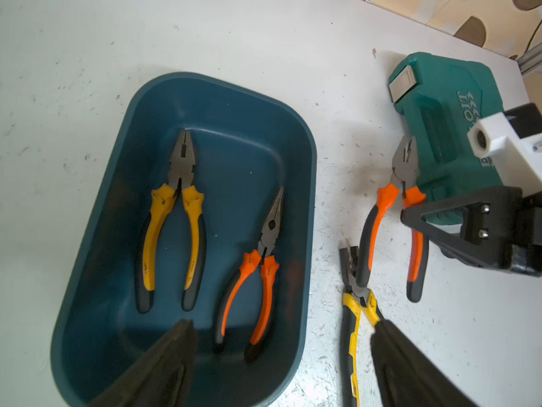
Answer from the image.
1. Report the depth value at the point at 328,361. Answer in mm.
around 243 mm
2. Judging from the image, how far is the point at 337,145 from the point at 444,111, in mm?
around 168 mm
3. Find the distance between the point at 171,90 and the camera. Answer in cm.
around 21.2 cm
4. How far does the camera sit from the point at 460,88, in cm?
around 33.1 cm
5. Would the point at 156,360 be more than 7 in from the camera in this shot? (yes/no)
no
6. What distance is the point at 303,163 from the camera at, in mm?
around 236 mm
